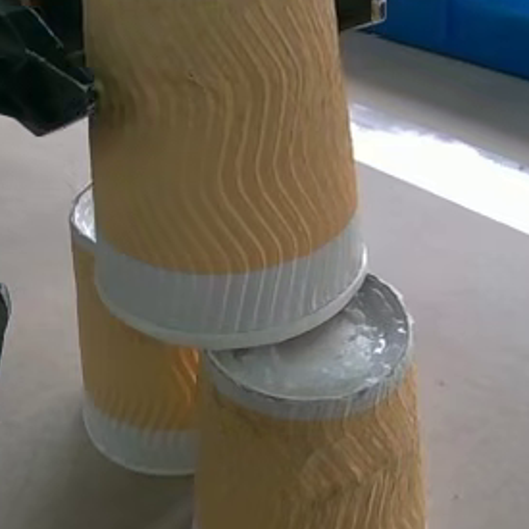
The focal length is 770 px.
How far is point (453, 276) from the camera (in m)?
0.334
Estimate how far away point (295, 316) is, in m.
0.177
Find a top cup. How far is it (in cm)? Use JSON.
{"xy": [220, 129], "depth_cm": 16.0}
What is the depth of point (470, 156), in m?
0.428
